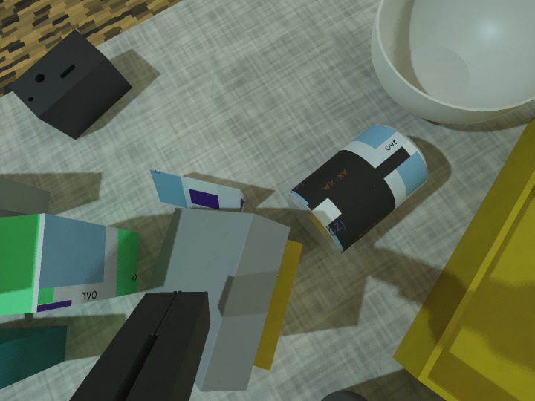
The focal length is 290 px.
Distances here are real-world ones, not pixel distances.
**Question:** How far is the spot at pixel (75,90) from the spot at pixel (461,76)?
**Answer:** about 41.9 cm

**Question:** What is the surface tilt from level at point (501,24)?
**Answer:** about 52 degrees

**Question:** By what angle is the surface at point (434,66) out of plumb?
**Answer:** about 90 degrees

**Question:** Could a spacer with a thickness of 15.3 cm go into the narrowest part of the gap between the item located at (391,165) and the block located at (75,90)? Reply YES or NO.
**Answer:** YES

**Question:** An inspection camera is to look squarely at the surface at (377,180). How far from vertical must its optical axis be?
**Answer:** about 12 degrees

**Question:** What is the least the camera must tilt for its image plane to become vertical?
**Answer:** about 77 degrees

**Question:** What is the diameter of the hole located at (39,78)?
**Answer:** about 1.1 cm

